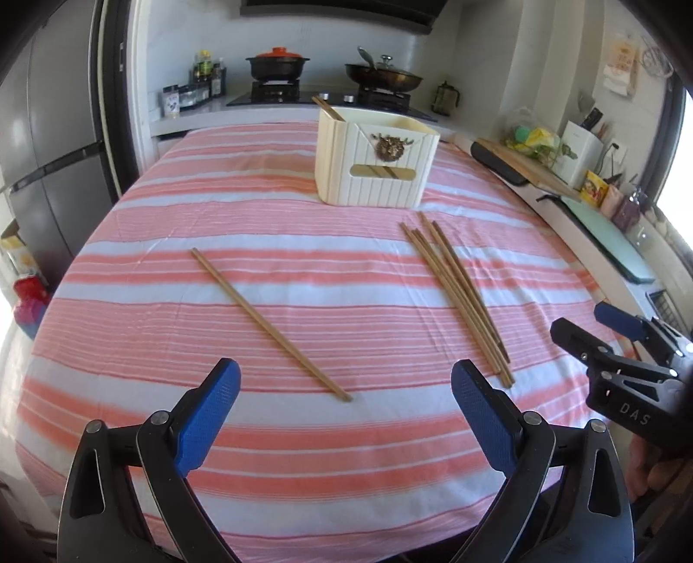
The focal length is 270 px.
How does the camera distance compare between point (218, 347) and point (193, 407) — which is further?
point (218, 347)

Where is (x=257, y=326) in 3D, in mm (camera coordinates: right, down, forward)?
(-74, 34, 219)

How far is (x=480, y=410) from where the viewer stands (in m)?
0.08

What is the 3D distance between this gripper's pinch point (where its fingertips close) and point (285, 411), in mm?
79

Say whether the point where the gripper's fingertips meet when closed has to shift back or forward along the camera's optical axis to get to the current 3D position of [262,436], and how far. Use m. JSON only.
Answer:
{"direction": "forward", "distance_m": 0.025}

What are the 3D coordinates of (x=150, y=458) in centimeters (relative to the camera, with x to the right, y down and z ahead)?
(-5.3, 4.7, 4.6)

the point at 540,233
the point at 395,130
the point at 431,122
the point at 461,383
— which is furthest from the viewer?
the point at 431,122

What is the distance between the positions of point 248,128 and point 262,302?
630mm

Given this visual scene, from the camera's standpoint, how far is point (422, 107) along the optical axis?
1.14 meters

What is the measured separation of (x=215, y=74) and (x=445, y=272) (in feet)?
4.13

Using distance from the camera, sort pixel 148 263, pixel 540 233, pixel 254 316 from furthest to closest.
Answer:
pixel 540 233 > pixel 148 263 > pixel 254 316

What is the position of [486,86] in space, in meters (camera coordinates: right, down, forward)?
(0.611, -0.857, 0.783)

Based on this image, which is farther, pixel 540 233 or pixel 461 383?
pixel 540 233

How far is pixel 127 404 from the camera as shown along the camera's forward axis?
5.65 inches

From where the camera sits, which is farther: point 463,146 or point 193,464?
point 463,146

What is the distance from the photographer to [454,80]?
3.198ft

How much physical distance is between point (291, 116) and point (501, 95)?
0.82m

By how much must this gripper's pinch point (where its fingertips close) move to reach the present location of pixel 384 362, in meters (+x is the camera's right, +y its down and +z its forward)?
(0.033, 0.027, 0.080)

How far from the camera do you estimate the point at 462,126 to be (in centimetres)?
94.2

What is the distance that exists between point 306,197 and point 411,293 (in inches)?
8.46

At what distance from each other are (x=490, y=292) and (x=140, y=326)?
0.38 m

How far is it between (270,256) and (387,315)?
13.8 cm

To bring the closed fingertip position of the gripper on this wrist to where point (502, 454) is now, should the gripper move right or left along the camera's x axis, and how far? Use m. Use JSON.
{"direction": "right", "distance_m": 0.050}

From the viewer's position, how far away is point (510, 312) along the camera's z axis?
27.1 cm

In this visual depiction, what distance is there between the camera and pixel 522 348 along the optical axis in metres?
0.23

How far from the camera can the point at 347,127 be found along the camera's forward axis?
286mm

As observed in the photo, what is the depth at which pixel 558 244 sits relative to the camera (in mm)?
415
